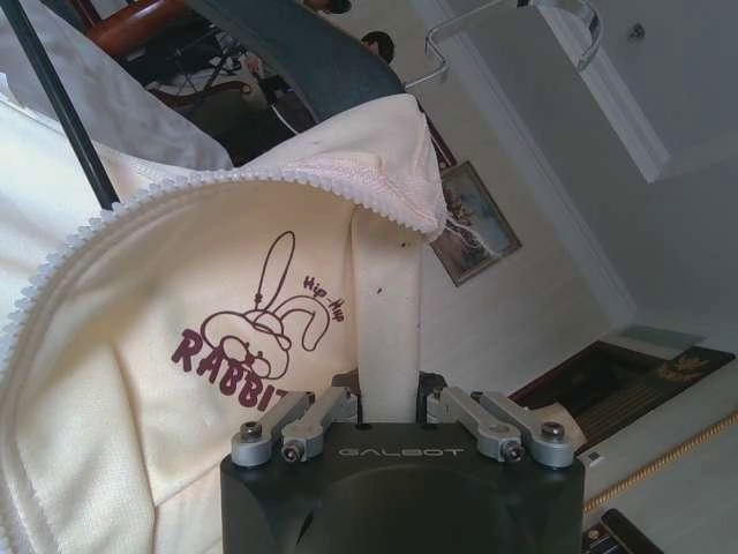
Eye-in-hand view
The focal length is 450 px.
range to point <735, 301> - 2.537 metres
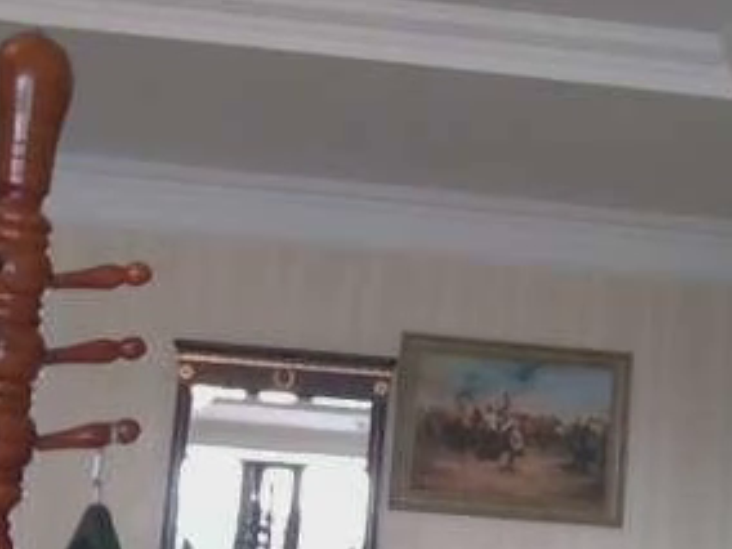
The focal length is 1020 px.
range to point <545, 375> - 3.511 metres
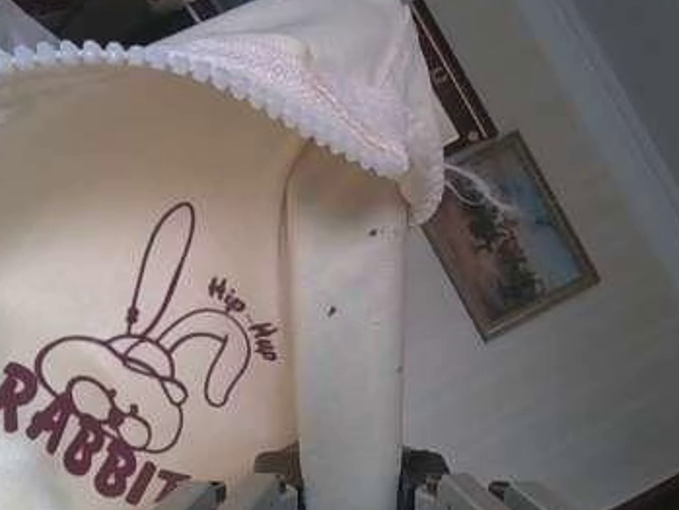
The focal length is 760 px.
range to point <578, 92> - 3.672 metres
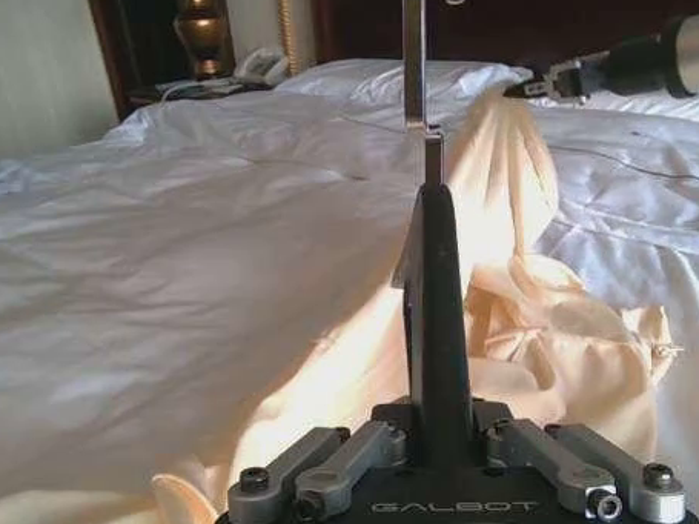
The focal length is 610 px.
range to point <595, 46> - 1.783 metres
